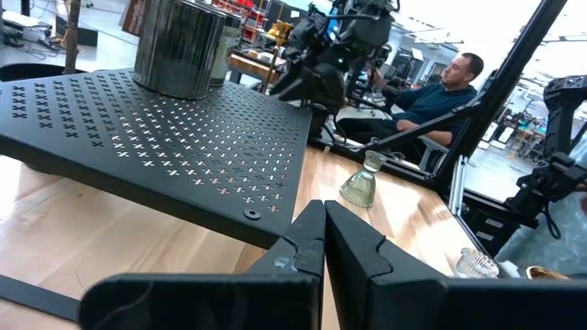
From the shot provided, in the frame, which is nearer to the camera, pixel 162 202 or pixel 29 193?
pixel 162 202

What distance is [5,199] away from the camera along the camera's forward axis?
0.307 m

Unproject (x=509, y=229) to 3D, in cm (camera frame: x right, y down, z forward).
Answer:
(69.2, 20.1, 95.3)

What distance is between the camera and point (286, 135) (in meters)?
0.306

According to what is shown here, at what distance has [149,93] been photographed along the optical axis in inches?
11.08

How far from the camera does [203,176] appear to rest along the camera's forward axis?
0.188m

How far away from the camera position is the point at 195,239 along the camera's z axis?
1.143 ft

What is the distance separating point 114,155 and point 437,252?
1.683ft

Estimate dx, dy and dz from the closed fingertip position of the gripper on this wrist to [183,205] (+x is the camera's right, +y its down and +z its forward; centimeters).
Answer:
(-7.2, 0.2, 5.5)

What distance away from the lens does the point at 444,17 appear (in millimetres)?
3191

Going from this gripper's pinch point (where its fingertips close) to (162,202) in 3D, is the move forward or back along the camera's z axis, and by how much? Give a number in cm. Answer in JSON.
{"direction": "forward", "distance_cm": 5.6}

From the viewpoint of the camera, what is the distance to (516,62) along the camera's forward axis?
67.7cm

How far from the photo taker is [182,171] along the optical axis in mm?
185

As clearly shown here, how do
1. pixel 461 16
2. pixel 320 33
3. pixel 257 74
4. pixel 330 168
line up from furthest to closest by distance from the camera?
pixel 461 16 > pixel 257 74 > pixel 330 168 > pixel 320 33

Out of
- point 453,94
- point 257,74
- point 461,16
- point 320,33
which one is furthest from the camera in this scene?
point 461,16

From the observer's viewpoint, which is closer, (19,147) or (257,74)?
(19,147)

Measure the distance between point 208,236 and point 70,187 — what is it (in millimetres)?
176

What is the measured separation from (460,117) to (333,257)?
0.766 meters

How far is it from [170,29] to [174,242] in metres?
0.222

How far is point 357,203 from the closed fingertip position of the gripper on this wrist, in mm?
497

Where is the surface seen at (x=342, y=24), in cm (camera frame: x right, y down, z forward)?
(8.1, -24.8, 51.0)

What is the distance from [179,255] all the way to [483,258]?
337 mm

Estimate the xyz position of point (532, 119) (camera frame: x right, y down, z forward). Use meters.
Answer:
(2.858, -0.582, 3.550)

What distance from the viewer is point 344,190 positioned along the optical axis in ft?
1.994

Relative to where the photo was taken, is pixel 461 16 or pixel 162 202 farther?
pixel 461 16

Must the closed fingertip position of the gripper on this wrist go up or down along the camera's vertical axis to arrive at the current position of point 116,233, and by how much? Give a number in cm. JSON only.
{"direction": "down", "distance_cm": 5.2}

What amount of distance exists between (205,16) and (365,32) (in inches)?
11.21
